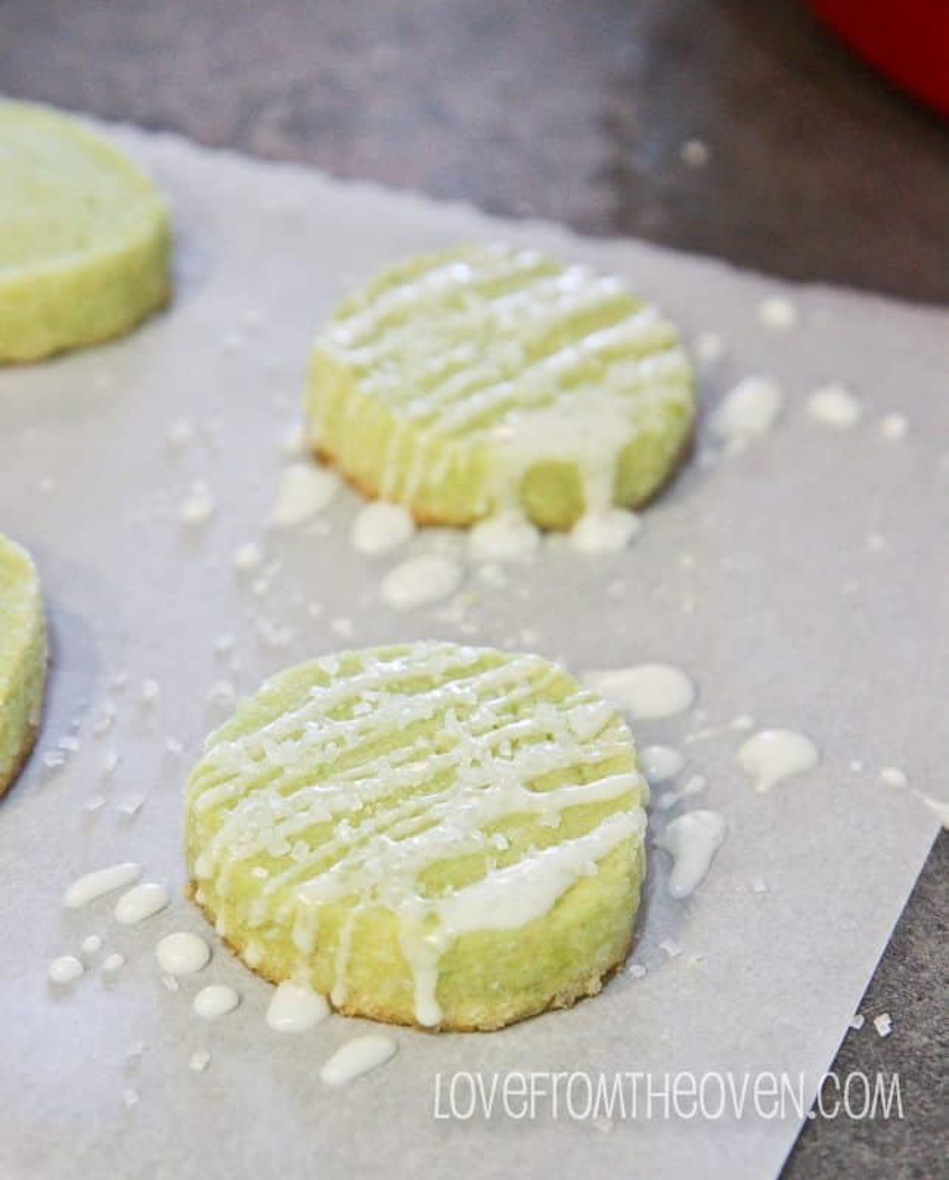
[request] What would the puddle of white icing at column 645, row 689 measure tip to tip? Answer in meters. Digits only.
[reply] 0.014
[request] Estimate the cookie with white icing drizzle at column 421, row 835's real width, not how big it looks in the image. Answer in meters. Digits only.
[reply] 0.050
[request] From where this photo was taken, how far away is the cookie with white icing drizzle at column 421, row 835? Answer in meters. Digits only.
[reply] 0.262
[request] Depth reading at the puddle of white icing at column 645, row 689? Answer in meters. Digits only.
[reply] 0.298
